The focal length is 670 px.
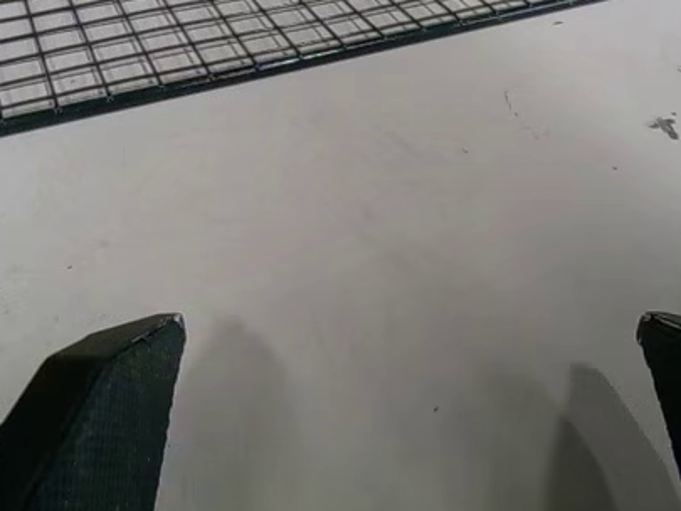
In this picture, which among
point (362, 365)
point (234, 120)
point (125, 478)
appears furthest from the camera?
point (234, 120)

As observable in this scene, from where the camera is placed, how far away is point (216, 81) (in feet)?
0.548

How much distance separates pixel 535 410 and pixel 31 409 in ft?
0.231

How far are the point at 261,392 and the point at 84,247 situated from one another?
0.048m

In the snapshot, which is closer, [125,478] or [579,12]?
[125,478]

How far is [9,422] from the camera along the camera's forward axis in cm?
6.7

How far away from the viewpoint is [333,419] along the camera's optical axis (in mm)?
101

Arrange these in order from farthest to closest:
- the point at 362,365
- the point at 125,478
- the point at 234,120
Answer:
the point at 234,120 → the point at 362,365 → the point at 125,478

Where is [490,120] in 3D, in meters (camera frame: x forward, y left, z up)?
(0.156, -0.035, 0.031)

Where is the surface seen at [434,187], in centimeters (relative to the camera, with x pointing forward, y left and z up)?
(13.9, -2.0, 1.4)

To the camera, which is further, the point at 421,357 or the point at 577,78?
the point at 577,78

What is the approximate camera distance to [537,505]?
91 mm

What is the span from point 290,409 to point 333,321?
19 millimetres

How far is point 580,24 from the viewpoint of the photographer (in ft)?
0.623

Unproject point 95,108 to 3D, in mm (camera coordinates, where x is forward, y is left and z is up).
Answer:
(159, 57, 34)

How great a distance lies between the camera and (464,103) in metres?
0.162

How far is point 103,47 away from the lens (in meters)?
0.177

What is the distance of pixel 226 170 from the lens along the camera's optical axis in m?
0.143

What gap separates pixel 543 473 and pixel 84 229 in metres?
0.094

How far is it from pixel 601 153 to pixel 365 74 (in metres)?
0.060

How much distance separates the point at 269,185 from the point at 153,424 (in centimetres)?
6.1

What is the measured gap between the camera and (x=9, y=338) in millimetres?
112

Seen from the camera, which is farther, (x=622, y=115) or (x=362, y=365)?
(x=622, y=115)
